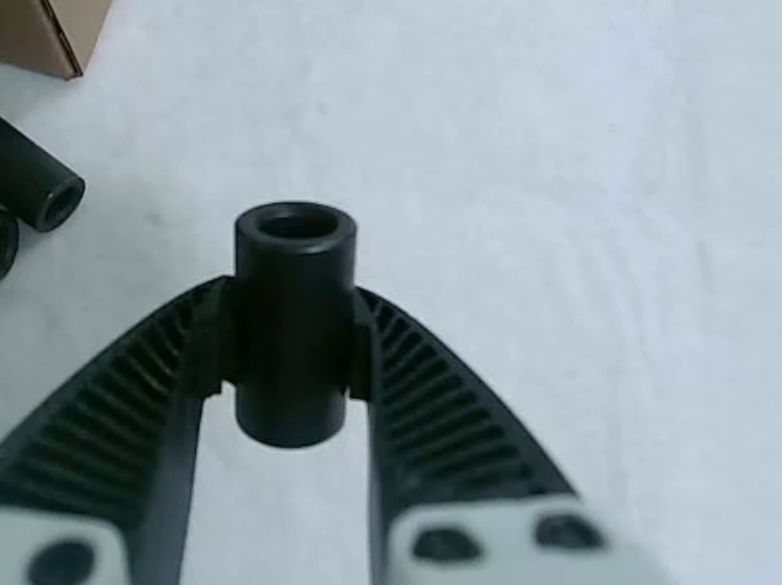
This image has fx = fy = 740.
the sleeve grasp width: 2.4cm
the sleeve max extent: 4.3cm
